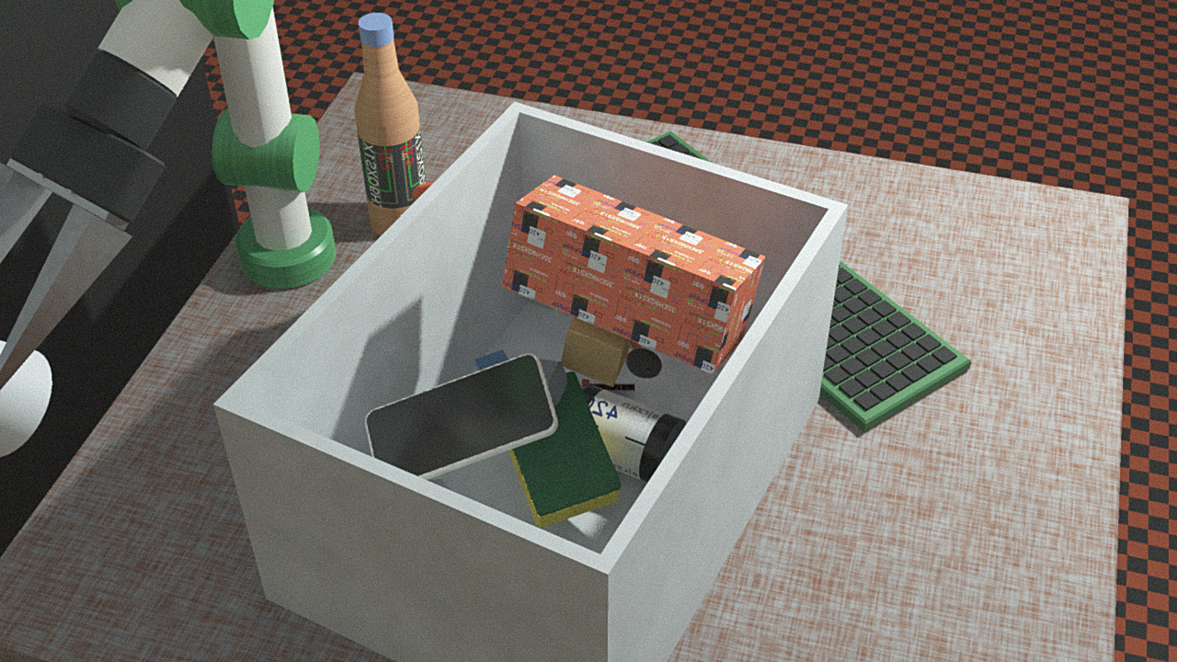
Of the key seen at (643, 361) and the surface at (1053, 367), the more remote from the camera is the surface at (1053, 367).
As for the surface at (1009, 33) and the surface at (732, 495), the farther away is the surface at (1009, 33).
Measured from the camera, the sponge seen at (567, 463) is 112.4 centimeters away.
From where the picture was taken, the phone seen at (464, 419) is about 107.5 centimeters away.
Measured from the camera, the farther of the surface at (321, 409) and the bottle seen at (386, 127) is the bottle seen at (386, 127).
